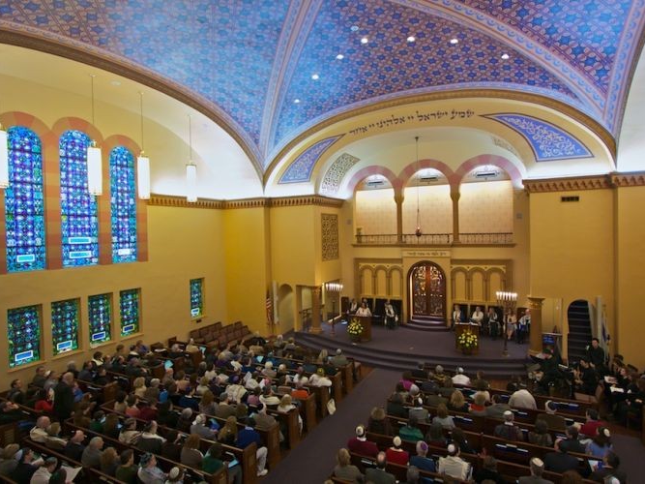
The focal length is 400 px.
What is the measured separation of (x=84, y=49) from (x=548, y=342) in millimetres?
15396

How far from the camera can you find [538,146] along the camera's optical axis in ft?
37.1

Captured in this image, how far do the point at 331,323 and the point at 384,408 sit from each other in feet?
24.3

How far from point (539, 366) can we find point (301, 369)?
571cm

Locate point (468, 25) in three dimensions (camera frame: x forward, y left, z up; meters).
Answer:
(8.83, -3.24, 4.78)

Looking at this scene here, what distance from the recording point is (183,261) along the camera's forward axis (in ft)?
47.3

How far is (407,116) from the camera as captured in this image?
1266 cm

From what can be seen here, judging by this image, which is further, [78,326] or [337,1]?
[78,326]

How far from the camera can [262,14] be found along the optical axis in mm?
9381

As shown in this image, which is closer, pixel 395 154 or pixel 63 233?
pixel 63 233

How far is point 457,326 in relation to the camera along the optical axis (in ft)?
39.9

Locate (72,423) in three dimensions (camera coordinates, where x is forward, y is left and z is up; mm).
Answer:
(7243, 4409, -3198)

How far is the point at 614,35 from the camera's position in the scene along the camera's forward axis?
311 inches

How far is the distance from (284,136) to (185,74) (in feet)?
13.6

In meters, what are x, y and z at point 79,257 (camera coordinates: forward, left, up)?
(11.55, 6.82, -0.42)

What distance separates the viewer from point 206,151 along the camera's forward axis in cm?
1488

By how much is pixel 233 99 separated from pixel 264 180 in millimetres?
3563

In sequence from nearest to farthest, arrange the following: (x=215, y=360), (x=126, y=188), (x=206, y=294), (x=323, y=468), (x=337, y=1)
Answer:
(x=323, y=468)
(x=337, y=1)
(x=215, y=360)
(x=126, y=188)
(x=206, y=294)

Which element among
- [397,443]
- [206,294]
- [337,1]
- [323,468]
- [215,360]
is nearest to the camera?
[397,443]

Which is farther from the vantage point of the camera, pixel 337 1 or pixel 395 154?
pixel 395 154

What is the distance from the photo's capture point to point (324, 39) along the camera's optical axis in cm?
1010

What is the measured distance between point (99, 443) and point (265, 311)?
9591 millimetres

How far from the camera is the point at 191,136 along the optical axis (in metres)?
14.1
